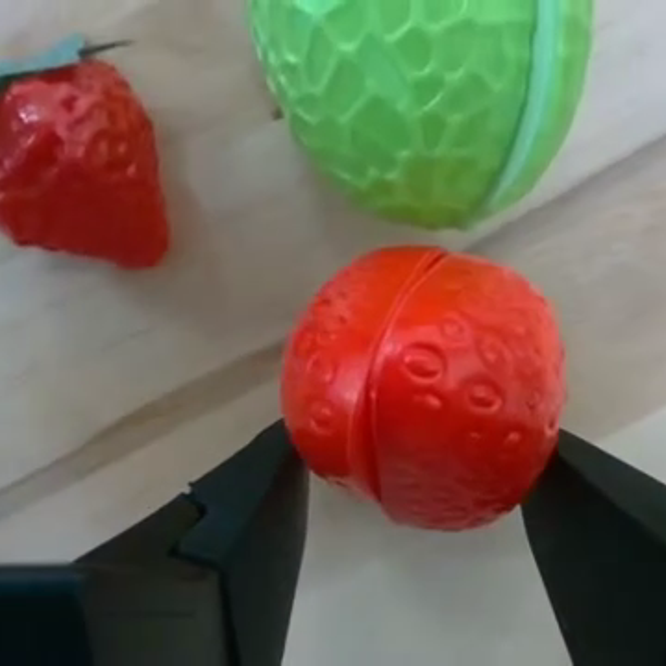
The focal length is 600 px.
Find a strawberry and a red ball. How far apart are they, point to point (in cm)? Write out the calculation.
Strawberry: at (56, 165), depth: about 8.5 cm
Red ball: at (420, 387), depth: about 7.6 cm
Gap across the image: about 6.0 cm
Depth gap = 8.5 - 7.6 = 0.9 cm
Distance = sqrt(gap across the image^2 + depth gap^2) = sqrt(6.0^2 + 0.9^2) = 6.1 cm
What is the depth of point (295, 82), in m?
0.083
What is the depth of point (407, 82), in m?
0.077
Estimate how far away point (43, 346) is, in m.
0.114
